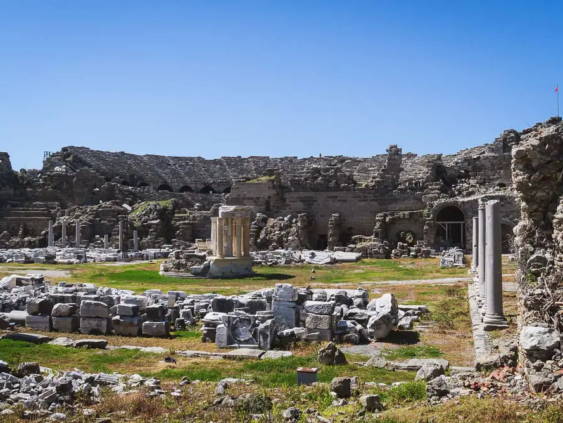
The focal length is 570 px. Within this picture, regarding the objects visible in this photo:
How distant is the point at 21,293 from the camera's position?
17.5 metres

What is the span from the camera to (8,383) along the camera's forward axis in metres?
8.37

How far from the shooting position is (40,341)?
1223 centimetres

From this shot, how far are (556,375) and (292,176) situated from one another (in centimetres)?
4005

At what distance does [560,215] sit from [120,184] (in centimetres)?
4785

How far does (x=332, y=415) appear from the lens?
7.13 m

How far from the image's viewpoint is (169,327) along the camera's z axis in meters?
13.5

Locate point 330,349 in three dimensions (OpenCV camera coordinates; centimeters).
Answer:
(87, 247, 1018)

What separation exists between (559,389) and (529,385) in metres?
0.39

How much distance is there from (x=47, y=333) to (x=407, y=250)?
1038 inches

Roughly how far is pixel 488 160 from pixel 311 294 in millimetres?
27223

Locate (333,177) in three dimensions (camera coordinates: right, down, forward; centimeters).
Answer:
(389, -256, 4268)

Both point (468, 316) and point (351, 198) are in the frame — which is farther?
point (351, 198)

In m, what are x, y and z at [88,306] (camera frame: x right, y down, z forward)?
(-4.65, 2.29, 13.62)

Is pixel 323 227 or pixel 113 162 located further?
pixel 113 162

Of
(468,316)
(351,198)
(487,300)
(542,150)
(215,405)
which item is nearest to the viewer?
(215,405)

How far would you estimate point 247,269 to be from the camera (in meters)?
27.5

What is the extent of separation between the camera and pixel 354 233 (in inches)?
1618

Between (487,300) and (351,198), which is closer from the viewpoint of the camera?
(487,300)

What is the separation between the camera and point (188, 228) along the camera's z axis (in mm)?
42781

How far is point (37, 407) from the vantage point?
761 centimetres

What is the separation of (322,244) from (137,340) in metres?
29.8

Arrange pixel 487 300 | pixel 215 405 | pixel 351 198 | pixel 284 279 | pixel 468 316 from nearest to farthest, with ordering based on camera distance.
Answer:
pixel 215 405
pixel 487 300
pixel 468 316
pixel 284 279
pixel 351 198
